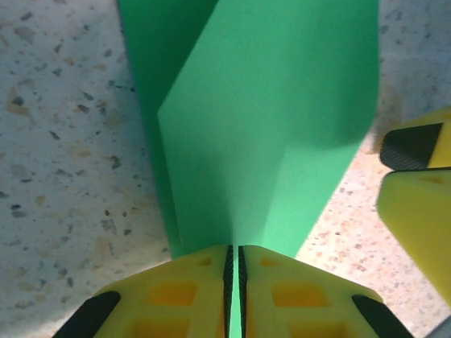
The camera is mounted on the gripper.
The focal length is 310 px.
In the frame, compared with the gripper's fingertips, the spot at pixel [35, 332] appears lower.
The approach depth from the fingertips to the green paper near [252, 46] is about 3 cm.
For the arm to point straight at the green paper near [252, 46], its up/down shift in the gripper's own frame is 6 cm up.
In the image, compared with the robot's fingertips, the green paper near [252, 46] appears higher.
